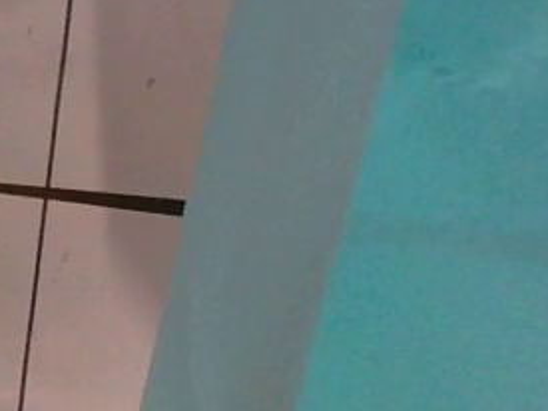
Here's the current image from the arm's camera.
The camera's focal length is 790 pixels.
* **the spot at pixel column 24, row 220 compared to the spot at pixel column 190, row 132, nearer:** the spot at pixel column 190, row 132
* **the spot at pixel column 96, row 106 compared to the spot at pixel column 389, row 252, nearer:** the spot at pixel column 389, row 252
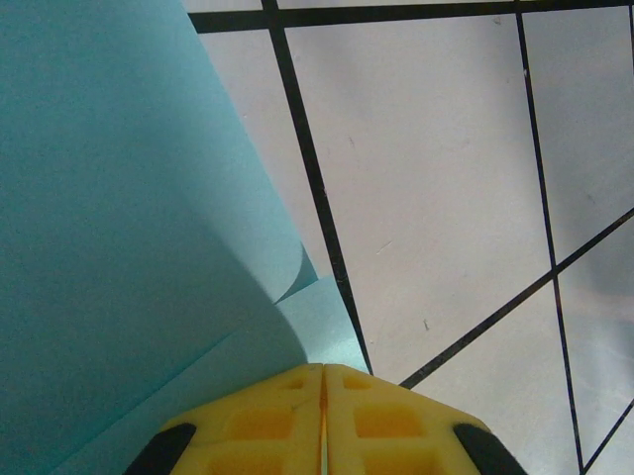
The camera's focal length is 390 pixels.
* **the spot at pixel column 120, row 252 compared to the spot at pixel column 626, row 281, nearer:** the spot at pixel column 120, row 252
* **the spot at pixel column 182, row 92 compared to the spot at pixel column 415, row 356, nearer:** the spot at pixel column 182, row 92
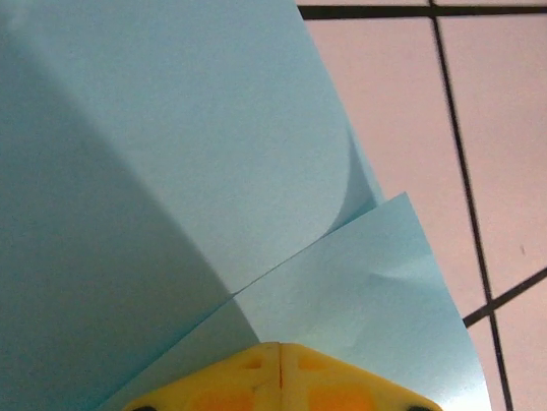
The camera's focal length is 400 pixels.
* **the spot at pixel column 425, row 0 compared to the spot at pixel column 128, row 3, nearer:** the spot at pixel column 128, row 3
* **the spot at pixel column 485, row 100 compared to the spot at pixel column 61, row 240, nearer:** the spot at pixel column 61, row 240
